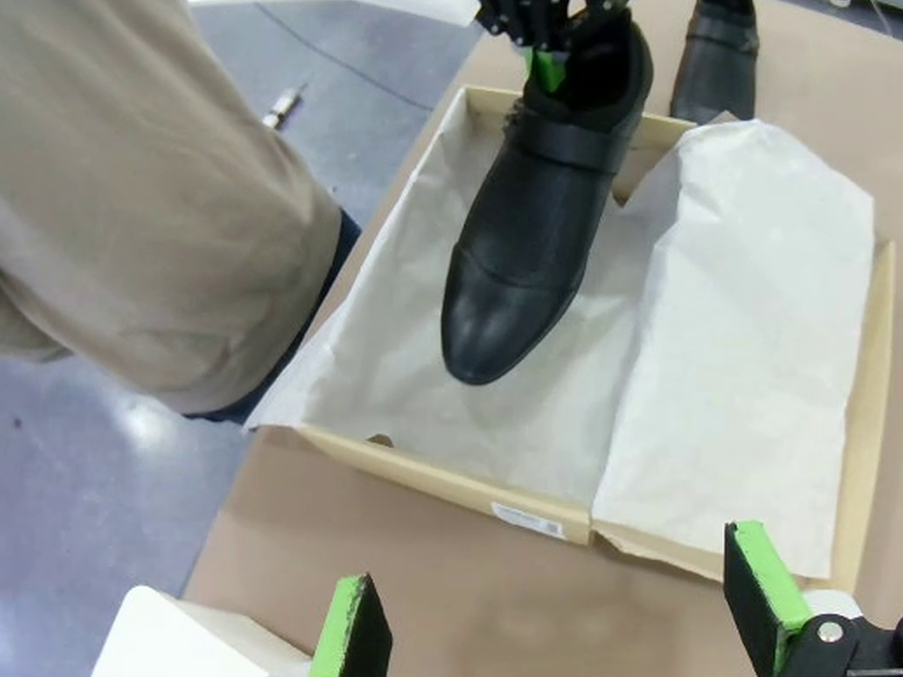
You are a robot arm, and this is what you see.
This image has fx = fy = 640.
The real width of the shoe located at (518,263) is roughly 7.6cm.
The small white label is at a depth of 41.3cm.
